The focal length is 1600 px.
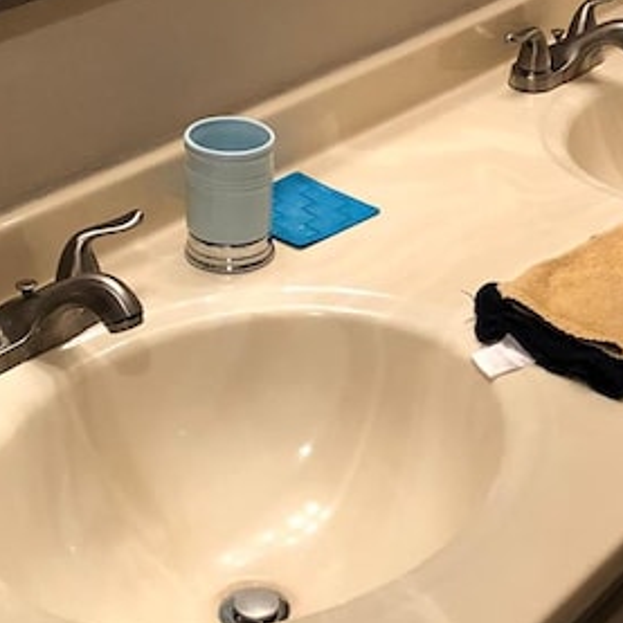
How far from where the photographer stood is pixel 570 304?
1.28 meters

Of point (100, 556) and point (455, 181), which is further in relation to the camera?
point (455, 181)

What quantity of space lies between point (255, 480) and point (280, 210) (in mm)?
265

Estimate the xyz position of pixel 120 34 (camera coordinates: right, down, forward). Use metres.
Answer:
(-0.16, -0.23, 1.34)

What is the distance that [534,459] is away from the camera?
113 cm

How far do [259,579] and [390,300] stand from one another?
249mm

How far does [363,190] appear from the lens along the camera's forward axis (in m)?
1.50

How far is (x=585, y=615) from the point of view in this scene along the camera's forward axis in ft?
3.70

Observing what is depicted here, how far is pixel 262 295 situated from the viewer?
4.36 ft

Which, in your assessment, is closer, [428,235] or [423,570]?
[423,570]

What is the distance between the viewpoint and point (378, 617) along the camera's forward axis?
985 millimetres

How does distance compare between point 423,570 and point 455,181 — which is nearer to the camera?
point 423,570

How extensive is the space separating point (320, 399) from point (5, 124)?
1.10ft

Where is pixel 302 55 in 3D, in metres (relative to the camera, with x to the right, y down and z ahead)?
(-0.01, -0.25, 1.54)

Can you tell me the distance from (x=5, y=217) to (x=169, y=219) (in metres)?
0.18

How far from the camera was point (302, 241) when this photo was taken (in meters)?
1.40

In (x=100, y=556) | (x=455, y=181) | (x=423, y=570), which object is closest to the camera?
(x=423, y=570)

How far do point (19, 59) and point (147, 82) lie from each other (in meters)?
0.15

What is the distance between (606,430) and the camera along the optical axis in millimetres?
1165

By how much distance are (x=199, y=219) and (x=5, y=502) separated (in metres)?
0.31

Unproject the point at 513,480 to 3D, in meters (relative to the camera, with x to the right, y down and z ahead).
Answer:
(0.14, 0.12, 1.11)

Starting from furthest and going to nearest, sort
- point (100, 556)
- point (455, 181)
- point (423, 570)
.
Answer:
point (455, 181)
point (100, 556)
point (423, 570)

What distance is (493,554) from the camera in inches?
40.8
